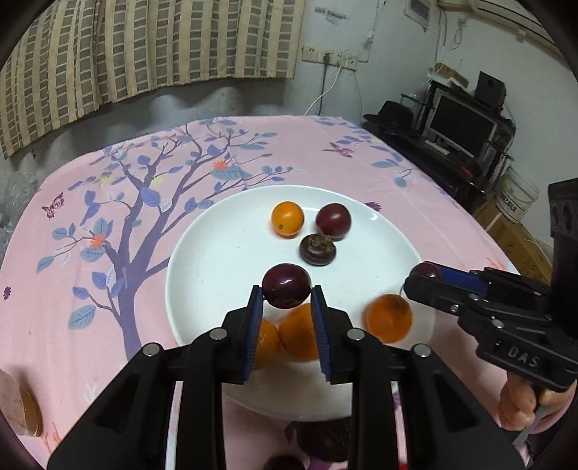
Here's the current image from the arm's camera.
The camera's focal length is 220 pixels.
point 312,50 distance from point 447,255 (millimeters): 1048
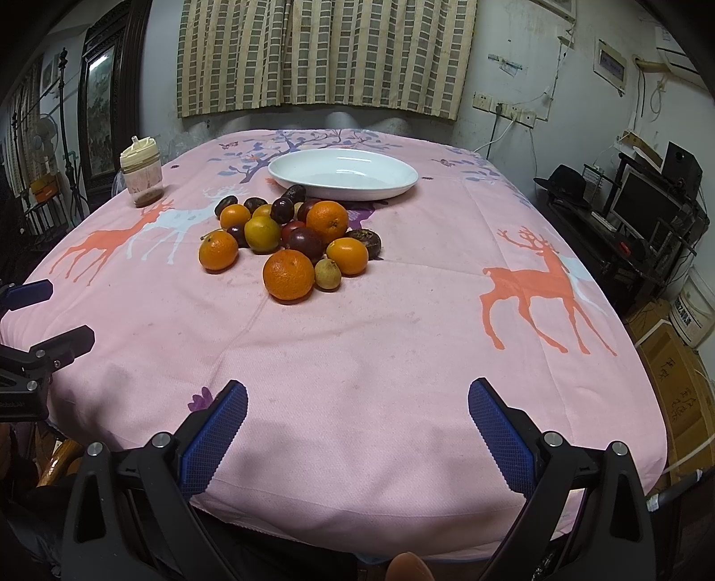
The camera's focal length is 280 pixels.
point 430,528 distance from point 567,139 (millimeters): 1662
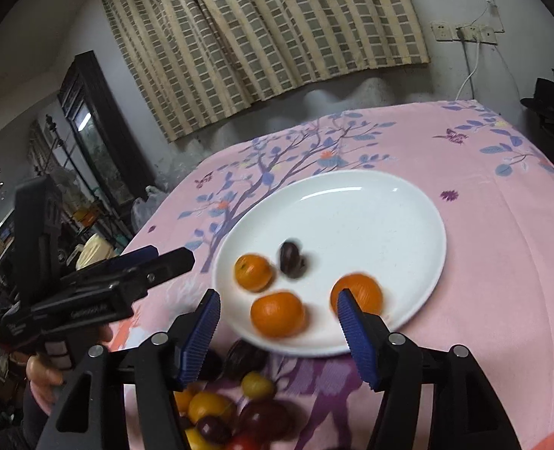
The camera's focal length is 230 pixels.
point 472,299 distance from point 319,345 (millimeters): 139
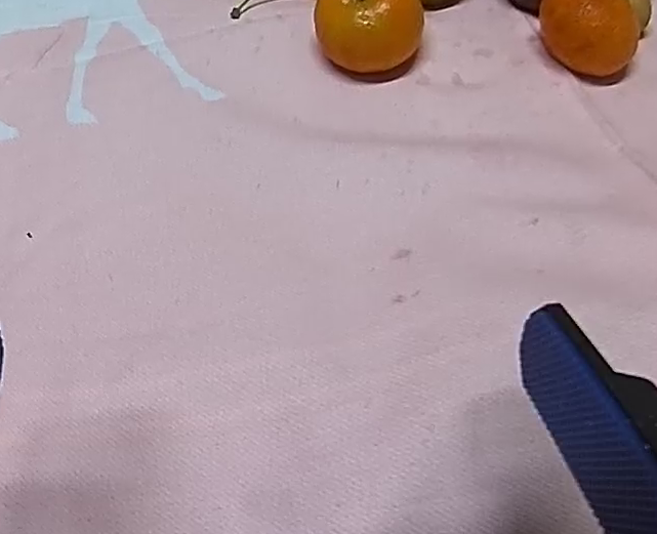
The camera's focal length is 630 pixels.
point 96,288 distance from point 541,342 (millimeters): 132
